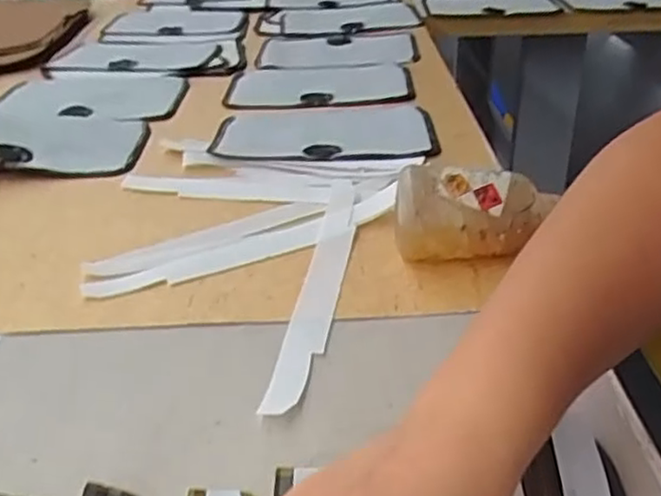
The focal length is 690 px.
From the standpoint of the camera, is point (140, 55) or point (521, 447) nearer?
point (521, 447)

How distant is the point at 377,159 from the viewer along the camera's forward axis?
63.6 cm

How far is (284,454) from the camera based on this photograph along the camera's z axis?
0.349 meters

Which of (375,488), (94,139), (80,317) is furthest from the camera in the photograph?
(94,139)

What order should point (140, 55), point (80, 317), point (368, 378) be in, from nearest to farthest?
1. point (368, 378)
2. point (80, 317)
3. point (140, 55)

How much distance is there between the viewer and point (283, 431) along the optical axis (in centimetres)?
36.2

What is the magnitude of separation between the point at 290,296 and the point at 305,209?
116 millimetres

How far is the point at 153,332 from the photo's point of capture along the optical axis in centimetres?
44.1

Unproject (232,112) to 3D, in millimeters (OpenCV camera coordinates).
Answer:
(-108, -150, 765)

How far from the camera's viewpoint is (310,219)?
550mm

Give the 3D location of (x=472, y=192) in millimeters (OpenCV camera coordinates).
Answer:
(94, -36, 460)

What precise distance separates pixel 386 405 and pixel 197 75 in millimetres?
615

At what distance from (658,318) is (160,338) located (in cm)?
28.4

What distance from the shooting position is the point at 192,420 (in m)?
0.377

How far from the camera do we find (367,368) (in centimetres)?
40.2

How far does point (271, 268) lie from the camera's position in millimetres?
503

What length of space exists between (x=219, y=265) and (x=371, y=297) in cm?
11.7

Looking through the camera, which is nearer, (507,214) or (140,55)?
(507,214)

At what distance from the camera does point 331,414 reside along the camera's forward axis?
0.370 meters

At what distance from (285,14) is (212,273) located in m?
0.727

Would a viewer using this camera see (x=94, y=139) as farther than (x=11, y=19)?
No

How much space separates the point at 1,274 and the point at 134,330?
0.440 ft

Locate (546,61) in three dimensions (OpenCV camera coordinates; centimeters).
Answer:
(37.5, -32.5, 120.8)
